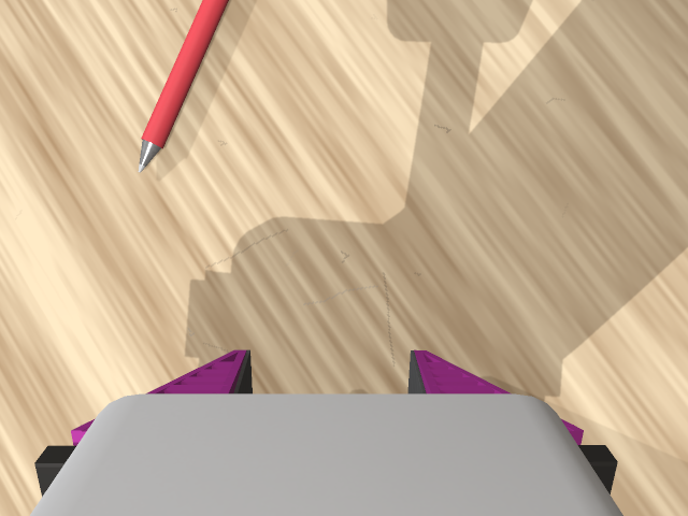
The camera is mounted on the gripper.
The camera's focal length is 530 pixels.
the pen @ (181, 79) depth = 7 in
the spot at pixel (559, 198) range from camera = 6 in
the spot at pixel (285, 292) camera range = 7 in
distance camera to the spot at pixel (358, 157) = 7 in
the spot at pixel (117, 163) camera distance = 7 in
the spot at pixel (171, 47)–the spot at pixel (310, 303) distance = 4 in
